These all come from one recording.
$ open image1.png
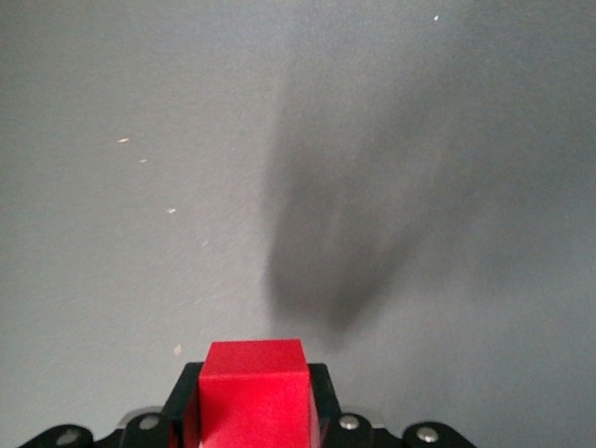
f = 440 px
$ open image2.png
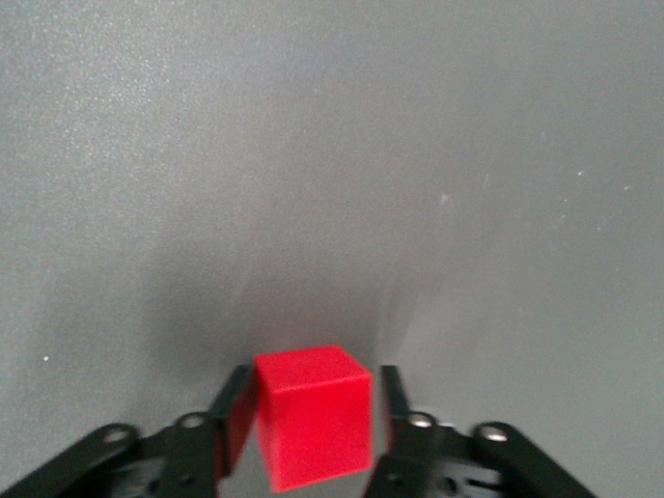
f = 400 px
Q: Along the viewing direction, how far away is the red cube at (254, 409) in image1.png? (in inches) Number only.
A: 5.5
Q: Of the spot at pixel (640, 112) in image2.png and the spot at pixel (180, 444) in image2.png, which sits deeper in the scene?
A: spot at pixel (640, 112) in image2.png
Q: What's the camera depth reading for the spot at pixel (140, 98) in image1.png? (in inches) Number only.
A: 7.2
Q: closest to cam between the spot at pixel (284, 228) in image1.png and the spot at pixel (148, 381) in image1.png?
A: spot at pixel (284, 228) in image1.png
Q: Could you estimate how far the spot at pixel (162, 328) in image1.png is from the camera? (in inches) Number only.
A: 8.2
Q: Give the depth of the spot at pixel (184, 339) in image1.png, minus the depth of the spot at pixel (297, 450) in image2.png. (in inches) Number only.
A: 3.2
